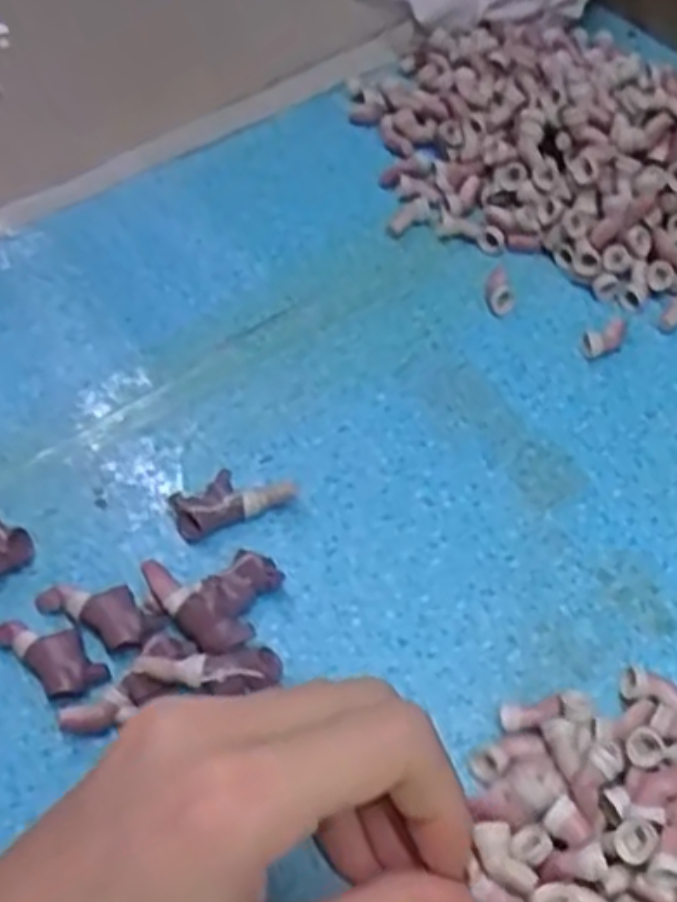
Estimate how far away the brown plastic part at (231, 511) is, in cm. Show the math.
Endpoints: (176, 529), (289, 482)
True span ~ 3.8 cm
Span in the image = sqrt((289 - 176)**2 + (529 - 482)**2) = 122 px
Focal length ~ 1050 px
Distance = focal length * true span / span in the image = 1050 * 3.8 / 122 = 32.7 cm
